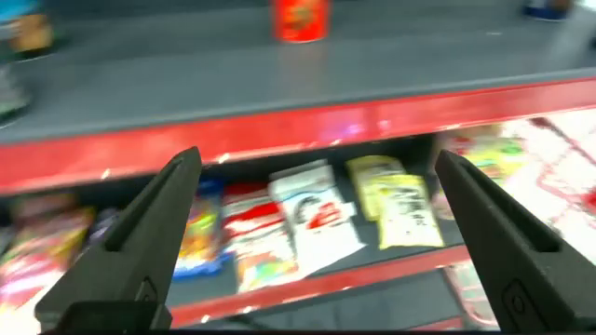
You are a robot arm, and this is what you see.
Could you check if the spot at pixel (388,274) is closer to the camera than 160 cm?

Yes

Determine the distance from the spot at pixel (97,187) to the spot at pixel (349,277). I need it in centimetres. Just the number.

59

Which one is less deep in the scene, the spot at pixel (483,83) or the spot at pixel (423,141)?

spot at pixel (483,83)

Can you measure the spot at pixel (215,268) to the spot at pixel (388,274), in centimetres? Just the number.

36

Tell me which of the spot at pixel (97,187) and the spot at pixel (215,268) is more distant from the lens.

spot at pixel (97,187)

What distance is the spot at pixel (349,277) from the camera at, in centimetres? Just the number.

63

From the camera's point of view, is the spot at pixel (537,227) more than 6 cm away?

Yes

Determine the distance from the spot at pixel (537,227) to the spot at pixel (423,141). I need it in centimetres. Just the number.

77

